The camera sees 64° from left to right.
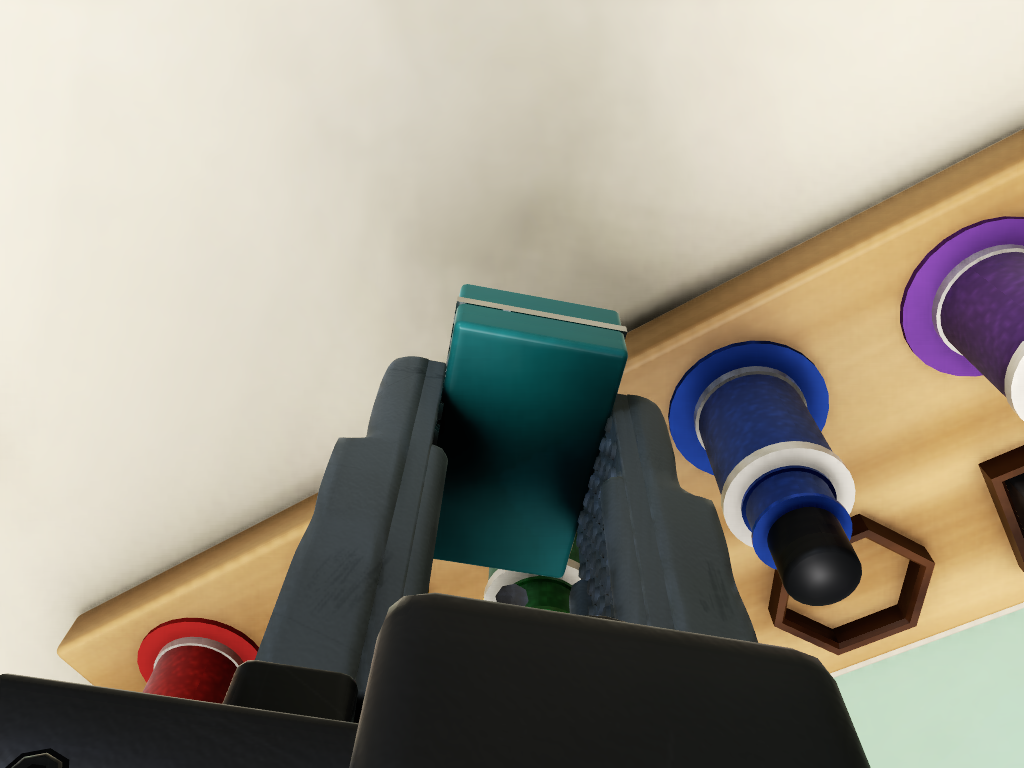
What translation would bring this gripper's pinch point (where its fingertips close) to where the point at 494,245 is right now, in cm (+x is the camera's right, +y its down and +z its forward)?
(-0.6, -5.1, 8.1)

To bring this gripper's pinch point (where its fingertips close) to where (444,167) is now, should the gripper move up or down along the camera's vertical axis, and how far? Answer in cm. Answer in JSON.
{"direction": "up", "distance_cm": 7.1}

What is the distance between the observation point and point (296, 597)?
9.3cm

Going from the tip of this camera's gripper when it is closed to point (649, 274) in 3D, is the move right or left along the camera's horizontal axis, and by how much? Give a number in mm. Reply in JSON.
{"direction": "right", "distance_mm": 40}

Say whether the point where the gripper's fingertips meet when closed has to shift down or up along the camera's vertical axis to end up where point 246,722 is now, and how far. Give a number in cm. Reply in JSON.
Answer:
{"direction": "down", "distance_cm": 1.8}

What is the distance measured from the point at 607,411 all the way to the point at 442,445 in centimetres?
3.0

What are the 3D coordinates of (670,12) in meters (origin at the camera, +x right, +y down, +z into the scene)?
(0.040, -0.094, 0.209)

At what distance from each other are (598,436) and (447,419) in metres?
0.027

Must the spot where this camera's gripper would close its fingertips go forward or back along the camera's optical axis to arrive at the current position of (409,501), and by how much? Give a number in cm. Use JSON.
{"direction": "back", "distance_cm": 4.5}

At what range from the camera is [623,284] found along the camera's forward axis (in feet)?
0.802

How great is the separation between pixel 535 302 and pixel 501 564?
52 mm

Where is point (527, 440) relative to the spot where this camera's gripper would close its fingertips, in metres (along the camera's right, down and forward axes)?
(0.002, 0.000, -0.011)

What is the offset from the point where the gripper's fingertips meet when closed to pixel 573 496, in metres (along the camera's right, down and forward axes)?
(0.011, 0.011, -0.005)

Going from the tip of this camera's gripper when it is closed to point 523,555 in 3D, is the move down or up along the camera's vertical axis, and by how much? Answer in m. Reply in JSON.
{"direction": "down", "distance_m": 0.023}

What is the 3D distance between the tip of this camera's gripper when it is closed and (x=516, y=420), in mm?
13

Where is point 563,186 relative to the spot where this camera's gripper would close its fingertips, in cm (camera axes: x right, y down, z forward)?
(1.4, -6.6, 7.3)

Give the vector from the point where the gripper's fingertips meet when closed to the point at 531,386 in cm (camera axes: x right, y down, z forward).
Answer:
(0.3, -1.0, -1.6)

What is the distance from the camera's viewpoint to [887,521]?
0.260 metres

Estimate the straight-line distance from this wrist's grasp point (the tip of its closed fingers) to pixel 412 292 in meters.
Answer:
0.101

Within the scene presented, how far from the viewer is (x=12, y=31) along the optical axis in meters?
0.213
